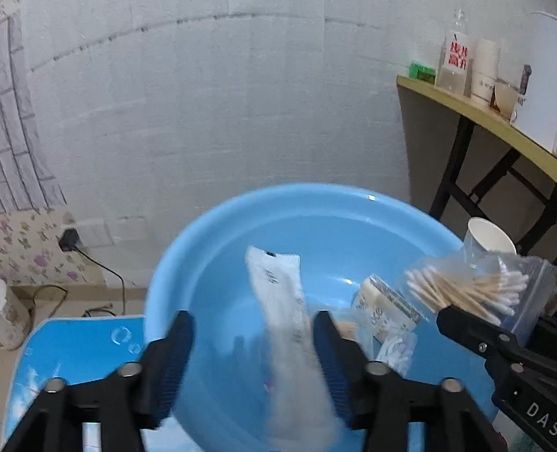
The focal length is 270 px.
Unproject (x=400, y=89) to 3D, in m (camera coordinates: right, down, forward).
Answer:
(0.311, -0.344, 0.564)

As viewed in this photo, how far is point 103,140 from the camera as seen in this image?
0.53 metres

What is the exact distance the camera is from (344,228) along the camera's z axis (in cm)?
26.7

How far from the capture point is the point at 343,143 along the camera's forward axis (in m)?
0.65

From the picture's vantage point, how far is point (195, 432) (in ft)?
0.28

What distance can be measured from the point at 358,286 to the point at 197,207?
533 millimetres

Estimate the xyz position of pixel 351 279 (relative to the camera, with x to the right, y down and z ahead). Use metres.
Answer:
(0.077, 0.054, 0.272)

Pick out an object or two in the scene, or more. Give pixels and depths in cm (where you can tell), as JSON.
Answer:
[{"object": "blue basin", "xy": [209, 235], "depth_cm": 21.0}, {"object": "long white sachet", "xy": [288, 345], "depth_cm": 17.7}, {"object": "folding table", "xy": [514, 134]}]

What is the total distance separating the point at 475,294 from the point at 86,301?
1129 mm

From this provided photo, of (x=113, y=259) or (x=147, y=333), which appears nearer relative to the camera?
(x=147, y=333)

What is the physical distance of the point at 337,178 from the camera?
70.8 centimetres

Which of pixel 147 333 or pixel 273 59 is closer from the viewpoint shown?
pixel 147 333

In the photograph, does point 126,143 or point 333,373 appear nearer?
point 333,373

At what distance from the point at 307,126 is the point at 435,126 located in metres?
0.38

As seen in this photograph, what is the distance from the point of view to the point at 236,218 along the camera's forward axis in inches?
9.12

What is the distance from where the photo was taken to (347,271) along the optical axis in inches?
10.77

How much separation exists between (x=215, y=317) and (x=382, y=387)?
16.6 centimetres

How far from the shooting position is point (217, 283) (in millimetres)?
212
